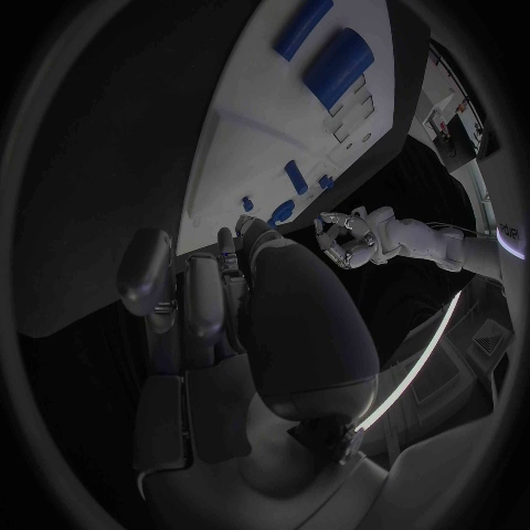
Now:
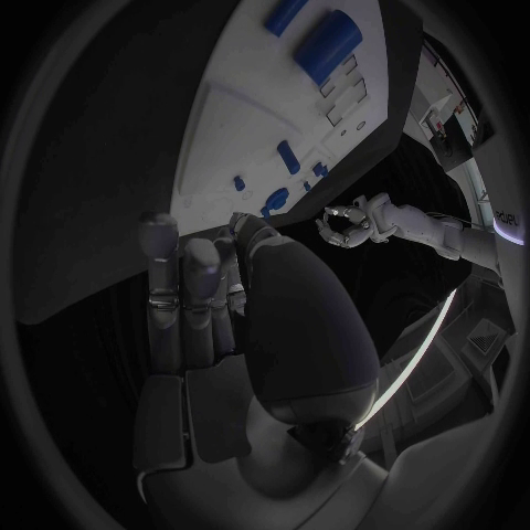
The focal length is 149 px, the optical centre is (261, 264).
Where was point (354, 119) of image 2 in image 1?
[361, 133]
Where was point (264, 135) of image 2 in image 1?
[272, 157]
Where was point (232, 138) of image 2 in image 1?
[241, 163]
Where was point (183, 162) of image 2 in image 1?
[193, 188]
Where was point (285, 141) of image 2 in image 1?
[292, 161]
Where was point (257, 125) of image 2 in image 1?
[266, 149]
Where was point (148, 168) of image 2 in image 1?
[157, 193]
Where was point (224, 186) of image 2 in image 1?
[233, 206]
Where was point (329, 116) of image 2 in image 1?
[336, 134]
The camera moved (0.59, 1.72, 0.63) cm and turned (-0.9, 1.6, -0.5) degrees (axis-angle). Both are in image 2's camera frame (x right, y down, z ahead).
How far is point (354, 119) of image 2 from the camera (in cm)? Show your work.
Match in image 1: (361, 133)
Lens distortion: too large to triangulate
Depth by eye ≈ 18.2 cm
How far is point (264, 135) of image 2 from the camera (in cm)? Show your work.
Match in image 1: (272, 157)
Lens distortion: too large to triangulate
Depth by eye ≈ 14.1 cm
